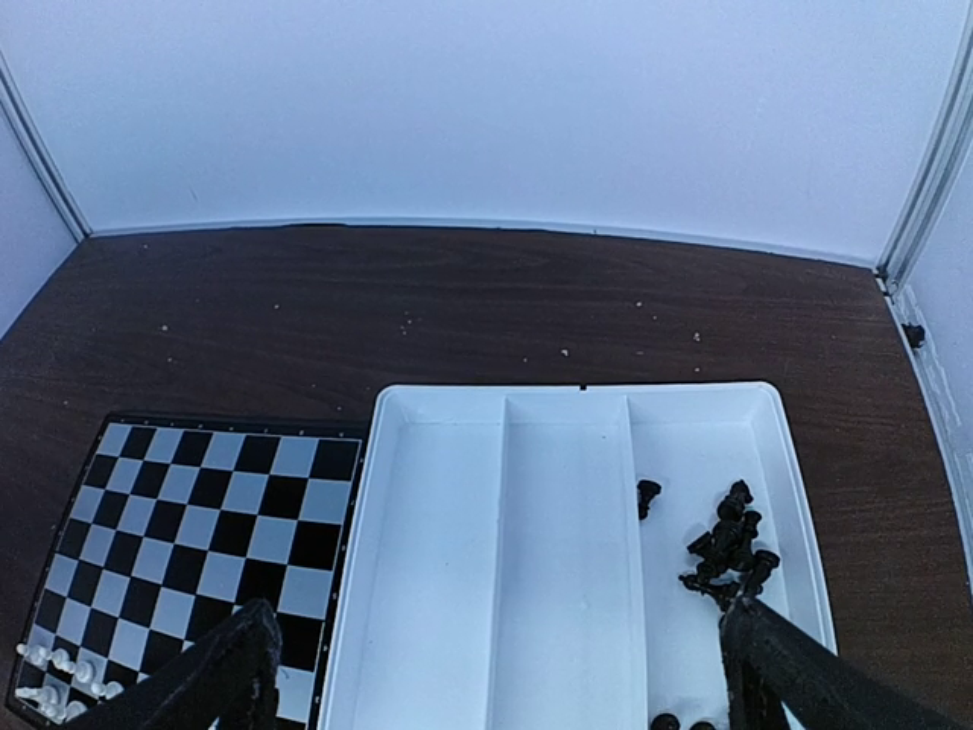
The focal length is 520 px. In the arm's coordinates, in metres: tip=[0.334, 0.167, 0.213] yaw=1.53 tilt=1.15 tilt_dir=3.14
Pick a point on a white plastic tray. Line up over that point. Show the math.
White plastic tray: at (511, 601)
Going straight down, the gripper lands at: (535, 703)
Gap right in the image ≈ -0.012 m
Gap up in the image ≈ 0.063 m
Image right, in the arm's axes = (cos(yaw), sin(yaw)) = (cos(1.53), sin(1.53)) = (0.041, 0.999)
Image up, in the arm's axes = (-sin(yaw), cos(yaw)) = (-0.999, 0.041)
Move = gap right × image right + gap up × image up = -0.012 × (0.041, 0.999) + 0.063 × (-0.999, 0.041) = (-0.063, -0.009) m
Goal = tip + move = (0.334, 0.167) + (-0.063, -0.009) = (0.271, 0.158) m
Length of the move = √((-0.063)² + (-0.009)²) = 0.064 m
Lined up already (within 0.02 m)? 0.064 ≥ 0.02, so no
